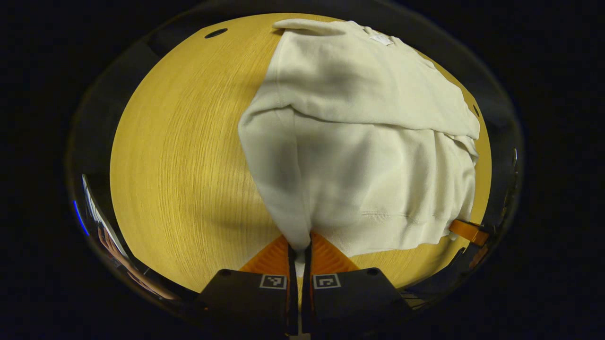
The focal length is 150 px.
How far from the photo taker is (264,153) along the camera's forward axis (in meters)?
0.134

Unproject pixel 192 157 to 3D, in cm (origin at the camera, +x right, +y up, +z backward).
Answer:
(-12.8, 2.1, -14.2)

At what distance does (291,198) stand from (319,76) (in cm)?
14.1

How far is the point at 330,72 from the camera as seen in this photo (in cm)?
12.4

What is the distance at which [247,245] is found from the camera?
15.7 centimetres

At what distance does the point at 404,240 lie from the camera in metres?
0.153

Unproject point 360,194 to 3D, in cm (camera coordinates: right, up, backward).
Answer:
(5.8, -2.4, -13.9)

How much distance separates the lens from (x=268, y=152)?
13.4 centimetres

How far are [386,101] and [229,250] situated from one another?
0.900 feet

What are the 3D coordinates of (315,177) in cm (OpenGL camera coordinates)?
(1.4, -0.5, -14.3)

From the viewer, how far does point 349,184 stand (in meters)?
0.139

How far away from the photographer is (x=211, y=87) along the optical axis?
13.4 cm

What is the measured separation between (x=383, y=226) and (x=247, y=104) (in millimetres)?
220

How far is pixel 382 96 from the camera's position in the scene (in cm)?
12.6

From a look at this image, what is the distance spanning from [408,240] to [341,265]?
0.146 metres

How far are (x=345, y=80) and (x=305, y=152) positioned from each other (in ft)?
0.320

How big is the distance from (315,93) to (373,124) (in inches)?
2.71

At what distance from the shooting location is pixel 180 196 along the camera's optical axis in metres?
0.146
